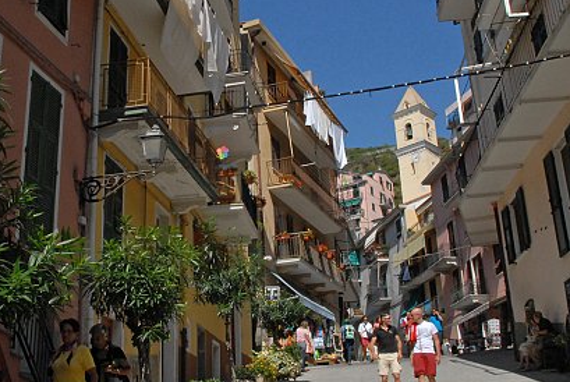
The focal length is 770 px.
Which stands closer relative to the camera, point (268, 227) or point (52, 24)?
point (52, 24)

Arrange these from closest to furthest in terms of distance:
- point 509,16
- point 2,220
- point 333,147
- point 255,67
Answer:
point 2,220
point 509,16
point 255,67
point 333,147

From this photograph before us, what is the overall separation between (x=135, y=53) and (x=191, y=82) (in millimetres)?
2586

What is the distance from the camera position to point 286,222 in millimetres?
35967

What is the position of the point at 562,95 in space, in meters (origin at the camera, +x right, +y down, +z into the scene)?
(5.71, -1.98, 16.40)

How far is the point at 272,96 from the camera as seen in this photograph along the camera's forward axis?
36.1 m

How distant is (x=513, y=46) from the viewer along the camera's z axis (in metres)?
17.5

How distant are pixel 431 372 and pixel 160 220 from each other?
7410 mm

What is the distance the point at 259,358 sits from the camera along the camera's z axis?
2043 cm

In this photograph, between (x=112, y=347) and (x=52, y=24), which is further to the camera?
(x=52, y=24)

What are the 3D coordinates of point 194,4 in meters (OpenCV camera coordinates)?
(-2.09, -4.28, 17.69)

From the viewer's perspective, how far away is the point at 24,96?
11729mm

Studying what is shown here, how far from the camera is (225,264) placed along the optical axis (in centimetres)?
1628

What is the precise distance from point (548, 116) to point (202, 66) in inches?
331

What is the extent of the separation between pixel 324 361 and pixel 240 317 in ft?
32.5

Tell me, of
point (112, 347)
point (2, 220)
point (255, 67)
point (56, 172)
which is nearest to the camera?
point (2, 220)

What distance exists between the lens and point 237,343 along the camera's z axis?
82.9 feet

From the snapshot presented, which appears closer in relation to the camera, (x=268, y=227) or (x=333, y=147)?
(x=268, y=227)

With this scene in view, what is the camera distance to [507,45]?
1866 centimetres

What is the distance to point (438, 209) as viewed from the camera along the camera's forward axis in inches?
1832

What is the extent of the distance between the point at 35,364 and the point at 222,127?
41.4 feet

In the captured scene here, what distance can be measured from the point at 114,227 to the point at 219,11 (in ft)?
34.4

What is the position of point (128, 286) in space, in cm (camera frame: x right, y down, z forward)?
(-203, 124, 999)
